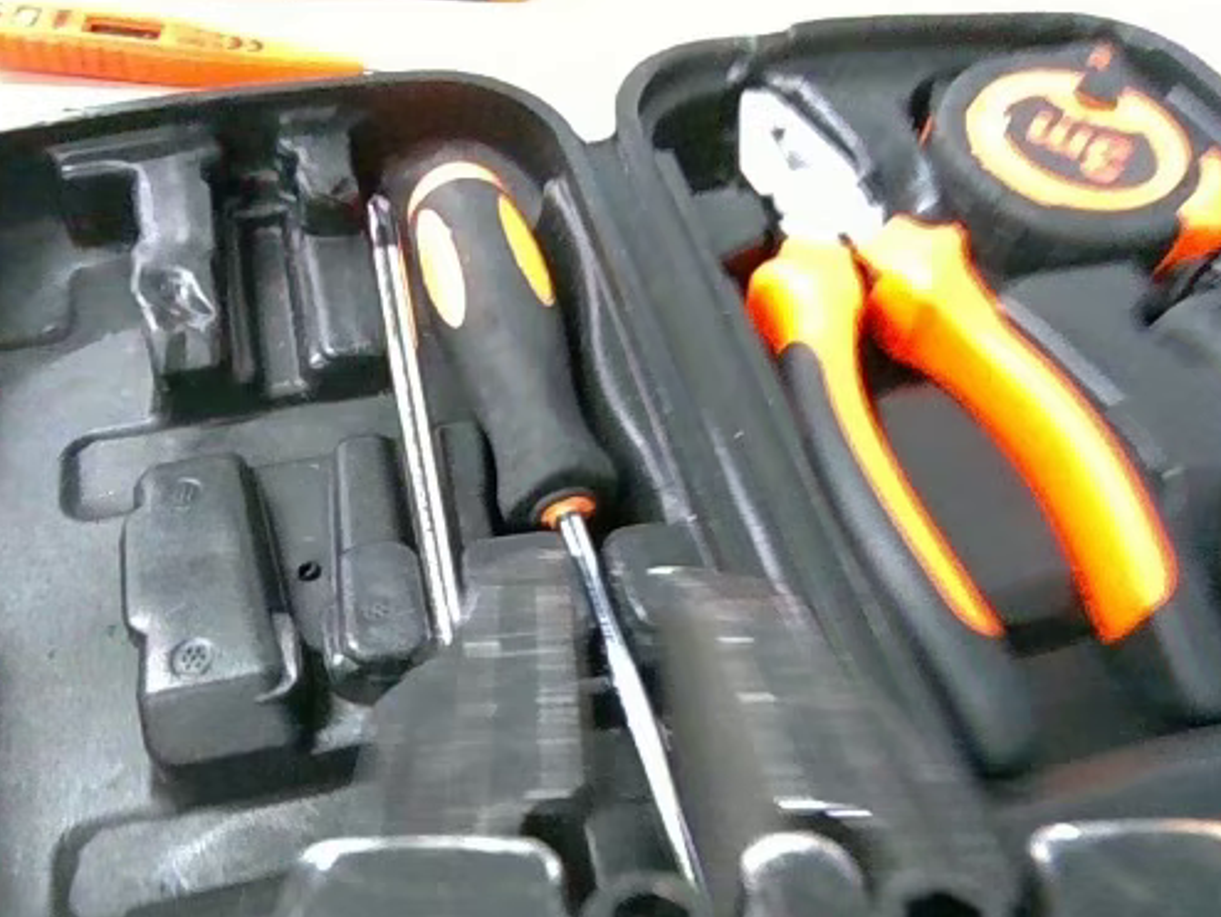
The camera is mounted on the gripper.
From this photo, how wide is the screwdriver handle near (483,263), in inches?
0.8 inches
Need depth of the screwdriver handle near (483,263) from the camera. Measure in inches.
7.0 inches
What is the distance between the camera and the tape measure near (1064,164), in inches?
7.7 inches
